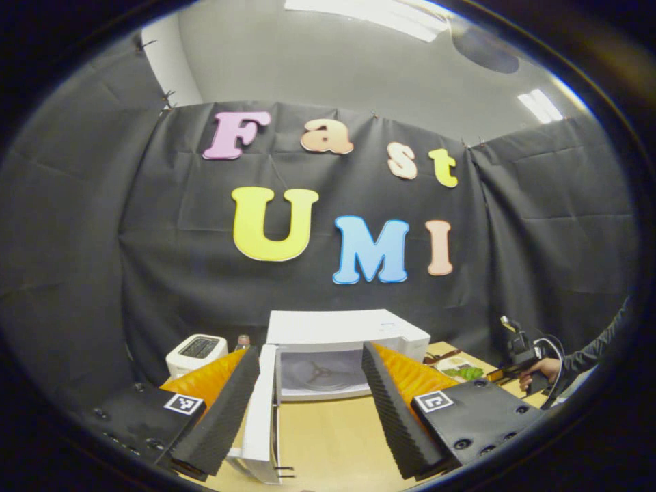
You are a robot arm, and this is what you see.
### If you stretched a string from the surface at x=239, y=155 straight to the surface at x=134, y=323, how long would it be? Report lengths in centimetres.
97

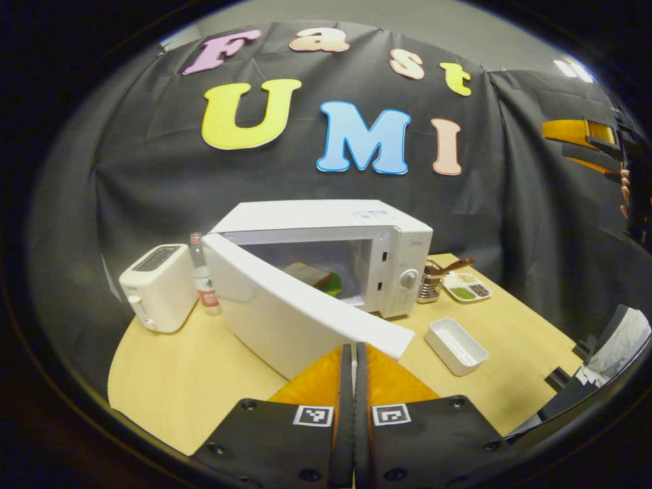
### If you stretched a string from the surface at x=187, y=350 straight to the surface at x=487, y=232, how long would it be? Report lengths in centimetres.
131

